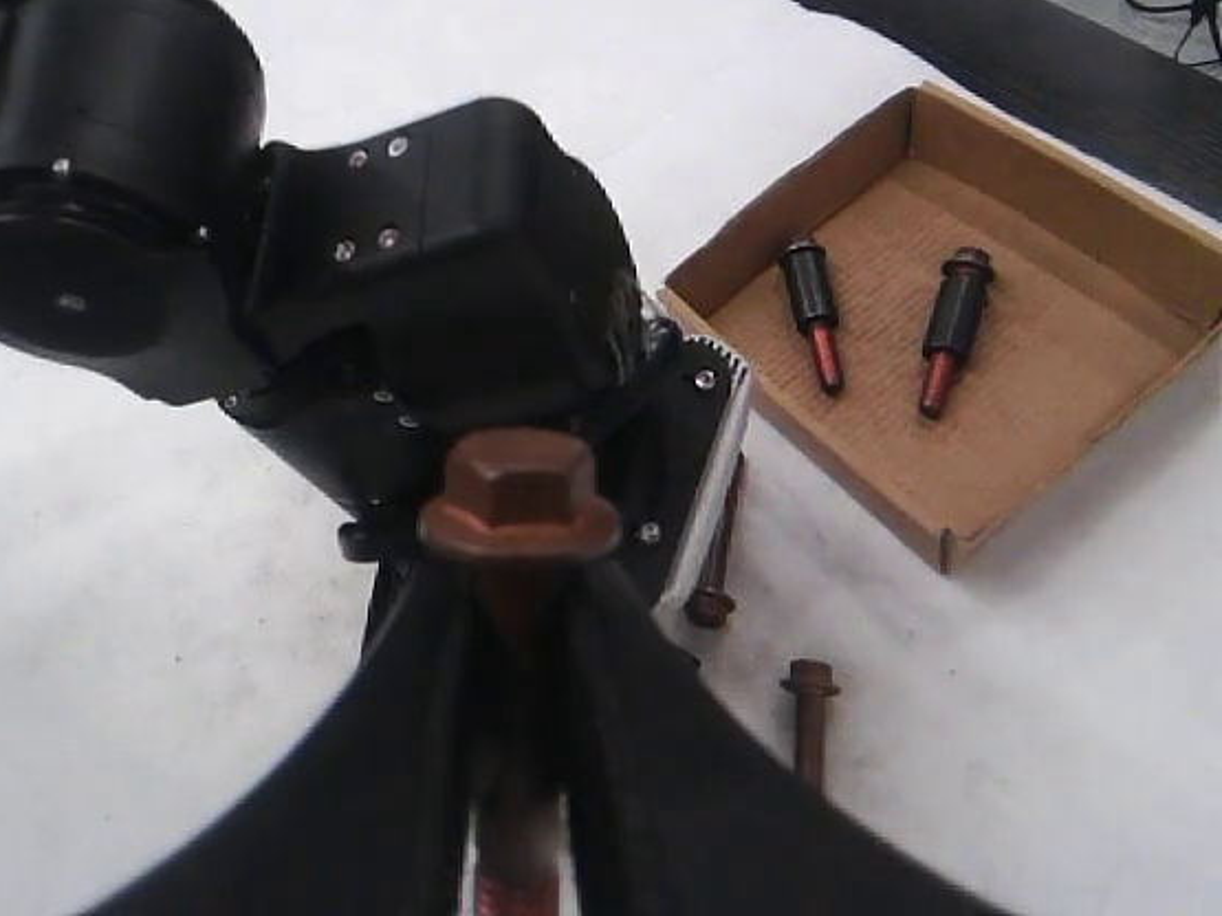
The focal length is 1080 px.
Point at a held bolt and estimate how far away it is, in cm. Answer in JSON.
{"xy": [518, 503], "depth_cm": 10.7}
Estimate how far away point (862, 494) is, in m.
0.406
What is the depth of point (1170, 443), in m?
0.401
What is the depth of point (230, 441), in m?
0.528
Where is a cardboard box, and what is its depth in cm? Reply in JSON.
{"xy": [804, 428], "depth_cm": 40.8}
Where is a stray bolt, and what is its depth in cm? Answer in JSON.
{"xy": [809, 721], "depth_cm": 37.6}
